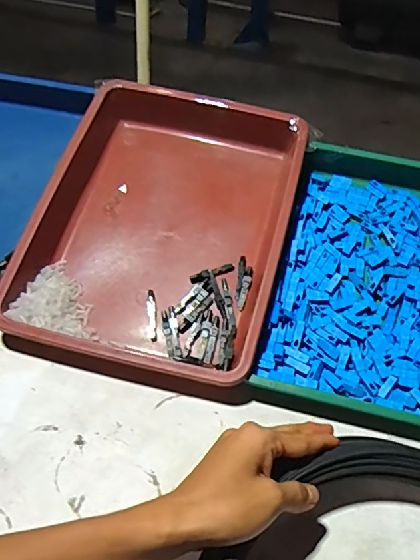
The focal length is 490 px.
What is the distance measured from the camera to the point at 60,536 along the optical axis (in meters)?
0.289

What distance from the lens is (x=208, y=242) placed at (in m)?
0.585

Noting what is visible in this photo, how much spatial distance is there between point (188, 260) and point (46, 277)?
157 millimetres

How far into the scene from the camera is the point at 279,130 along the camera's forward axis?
627 mm

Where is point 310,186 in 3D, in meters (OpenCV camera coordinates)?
(0.124, -0.115, 0.604)

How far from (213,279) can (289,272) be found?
0.084m

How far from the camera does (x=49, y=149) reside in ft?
2.147

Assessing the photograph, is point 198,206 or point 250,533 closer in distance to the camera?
point 250,533

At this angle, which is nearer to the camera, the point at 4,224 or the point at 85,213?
the point at 85,213

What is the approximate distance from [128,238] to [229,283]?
0.134m

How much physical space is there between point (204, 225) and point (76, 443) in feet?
0.940

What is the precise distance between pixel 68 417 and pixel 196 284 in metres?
0.193

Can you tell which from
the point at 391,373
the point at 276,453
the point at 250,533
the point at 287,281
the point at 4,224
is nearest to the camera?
the point at 250,533

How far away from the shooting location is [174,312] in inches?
21.19

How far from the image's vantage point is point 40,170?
65.4 cm

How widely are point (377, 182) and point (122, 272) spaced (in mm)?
331

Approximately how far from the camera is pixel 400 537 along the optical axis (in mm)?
387

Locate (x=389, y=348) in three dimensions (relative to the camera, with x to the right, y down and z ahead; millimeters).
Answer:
(186, 71, 494)

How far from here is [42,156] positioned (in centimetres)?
65.3

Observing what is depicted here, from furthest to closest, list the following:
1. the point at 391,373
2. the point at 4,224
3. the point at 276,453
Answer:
the point at 4,224
the point at 391,373
the point at 276,453

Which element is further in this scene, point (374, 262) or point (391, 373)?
point (374, 262)

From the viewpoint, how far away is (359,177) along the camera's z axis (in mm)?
617

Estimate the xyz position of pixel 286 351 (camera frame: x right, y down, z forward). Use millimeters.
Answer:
(79, 73, 493)
